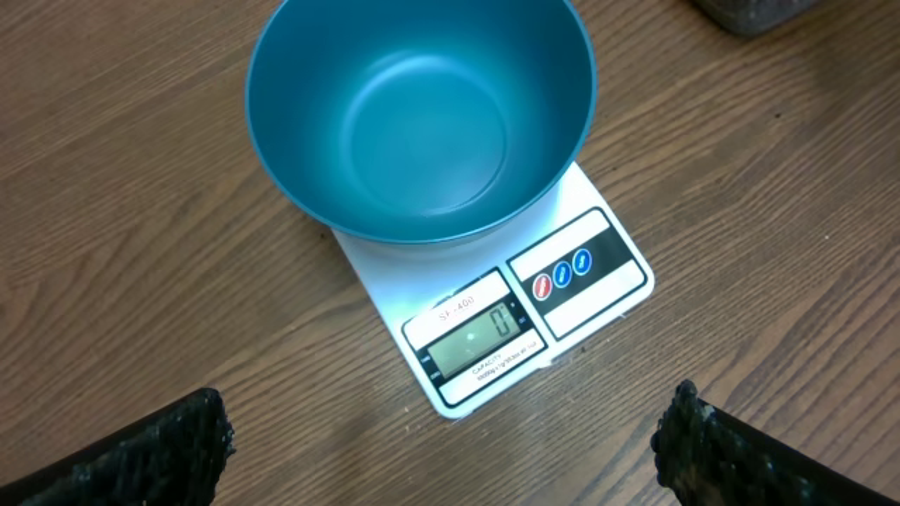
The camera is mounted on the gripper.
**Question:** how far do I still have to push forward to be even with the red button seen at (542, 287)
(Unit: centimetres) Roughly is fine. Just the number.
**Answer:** 16

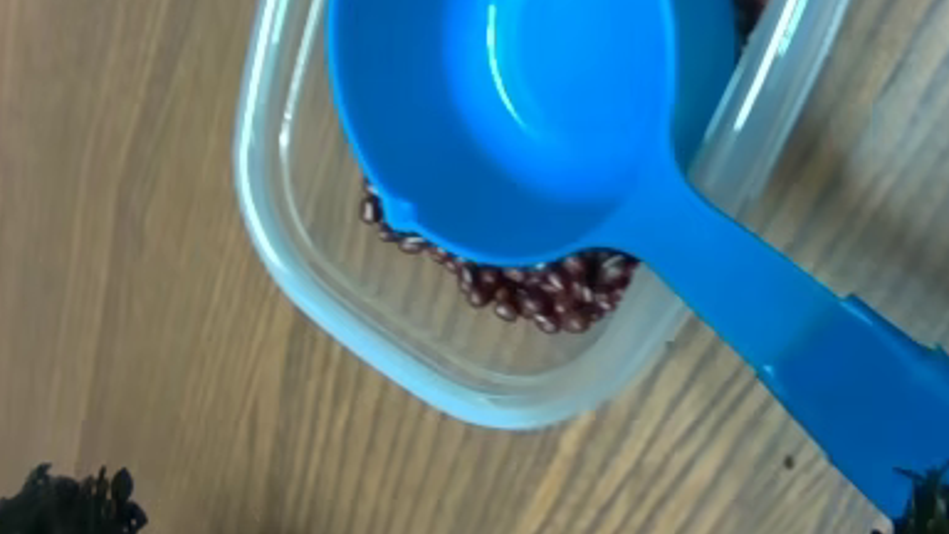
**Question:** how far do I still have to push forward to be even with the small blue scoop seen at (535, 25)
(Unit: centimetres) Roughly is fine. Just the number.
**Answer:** 13

